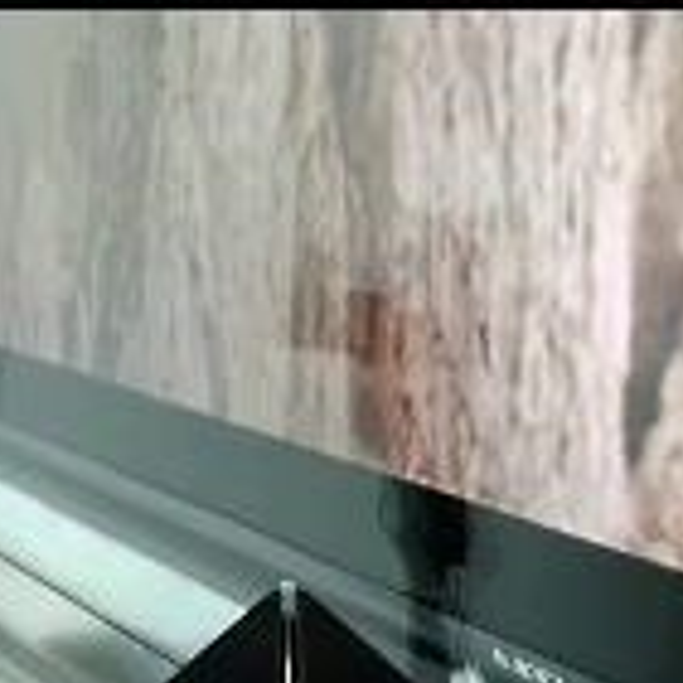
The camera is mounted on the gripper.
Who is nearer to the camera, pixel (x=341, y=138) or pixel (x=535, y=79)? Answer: pixel (x=535, y=79)
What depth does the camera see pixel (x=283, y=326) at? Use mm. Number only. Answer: 446
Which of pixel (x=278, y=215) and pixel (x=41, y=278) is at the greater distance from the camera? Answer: pixel (x=41, y=278)
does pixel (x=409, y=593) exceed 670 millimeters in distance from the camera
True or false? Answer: False
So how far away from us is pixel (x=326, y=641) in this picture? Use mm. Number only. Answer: 141
